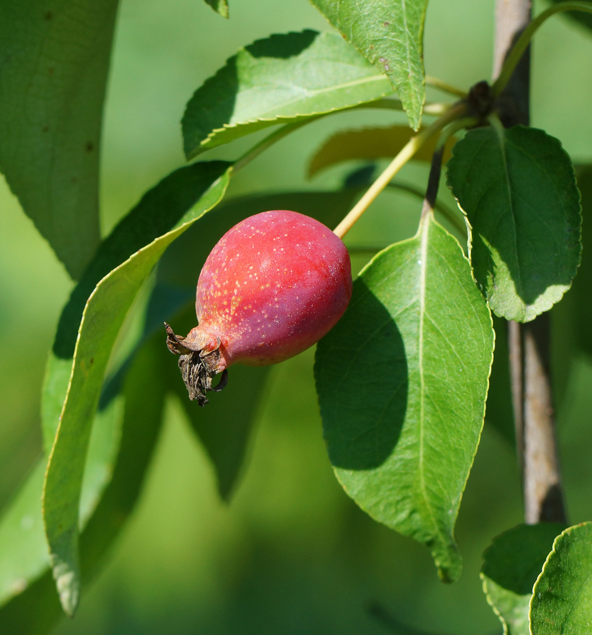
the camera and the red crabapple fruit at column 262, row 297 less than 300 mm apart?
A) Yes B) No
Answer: A
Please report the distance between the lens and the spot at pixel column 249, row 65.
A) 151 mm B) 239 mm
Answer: A
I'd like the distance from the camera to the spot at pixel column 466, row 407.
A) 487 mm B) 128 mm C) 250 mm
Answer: B
